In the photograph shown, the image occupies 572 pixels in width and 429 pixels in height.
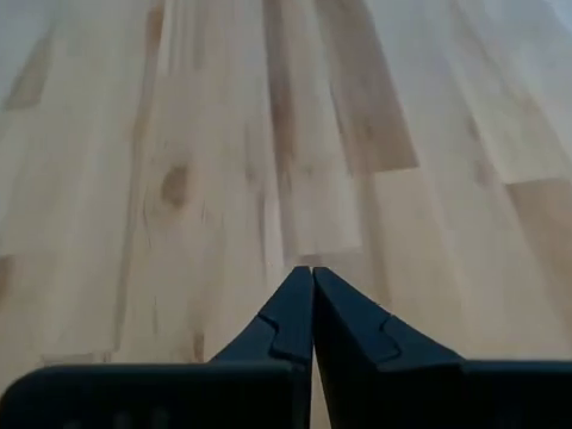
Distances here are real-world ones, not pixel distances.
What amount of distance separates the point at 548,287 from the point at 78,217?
0.270m

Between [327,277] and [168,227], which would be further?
[168,227]

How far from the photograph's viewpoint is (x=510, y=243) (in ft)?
0.684

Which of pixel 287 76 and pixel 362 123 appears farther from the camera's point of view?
pixel 287 76

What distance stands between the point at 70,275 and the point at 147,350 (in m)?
0.068

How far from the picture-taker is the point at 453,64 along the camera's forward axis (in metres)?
0.279

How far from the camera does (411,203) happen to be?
0.226m

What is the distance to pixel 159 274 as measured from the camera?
217mm

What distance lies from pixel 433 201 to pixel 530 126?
3.43 inches

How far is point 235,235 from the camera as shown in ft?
0.740

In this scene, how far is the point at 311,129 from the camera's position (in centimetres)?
26.1

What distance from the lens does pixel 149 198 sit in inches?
9.61

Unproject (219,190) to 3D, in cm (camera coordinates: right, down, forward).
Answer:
(-4.1, -1.5, 24.3)

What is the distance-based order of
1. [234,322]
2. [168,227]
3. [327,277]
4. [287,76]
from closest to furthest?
[327,277]
[234,322]
[168,227]
[287,76]

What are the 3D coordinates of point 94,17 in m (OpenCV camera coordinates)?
(-0.175, -0.181, 0.349)

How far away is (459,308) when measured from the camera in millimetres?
194

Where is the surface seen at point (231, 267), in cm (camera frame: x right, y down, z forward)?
(-3.0, 3.0, 21.6)

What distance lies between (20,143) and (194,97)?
13.1cm

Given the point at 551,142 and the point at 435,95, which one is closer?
the point at 551,142

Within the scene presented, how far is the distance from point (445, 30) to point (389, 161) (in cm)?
13.5

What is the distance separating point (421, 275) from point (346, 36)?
201 millimetres

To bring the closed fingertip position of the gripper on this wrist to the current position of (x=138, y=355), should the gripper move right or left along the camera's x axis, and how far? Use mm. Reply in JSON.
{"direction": "left", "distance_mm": 84}

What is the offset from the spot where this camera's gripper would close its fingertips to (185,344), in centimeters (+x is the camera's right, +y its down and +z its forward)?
(-6.0, 4.8, 8.7)

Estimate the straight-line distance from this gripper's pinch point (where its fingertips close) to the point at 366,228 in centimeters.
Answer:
11.8

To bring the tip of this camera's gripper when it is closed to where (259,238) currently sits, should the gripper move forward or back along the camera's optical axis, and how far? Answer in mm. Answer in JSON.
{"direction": "forward", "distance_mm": 114}

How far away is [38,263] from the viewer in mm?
227

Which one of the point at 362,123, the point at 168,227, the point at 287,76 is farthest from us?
the point at 287,76
